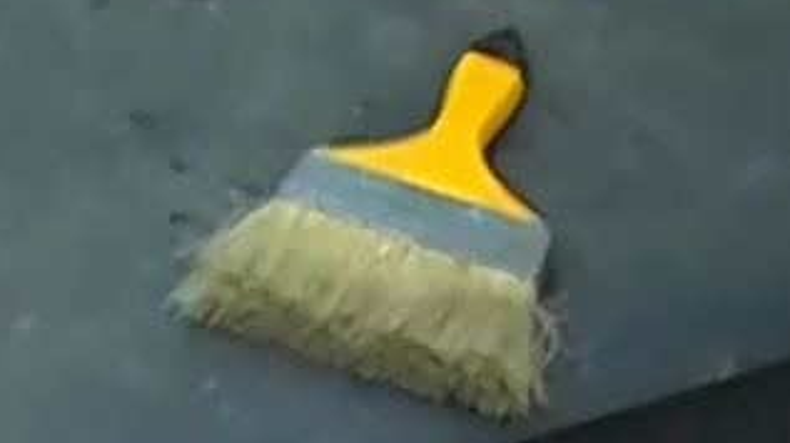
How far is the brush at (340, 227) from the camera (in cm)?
61.6
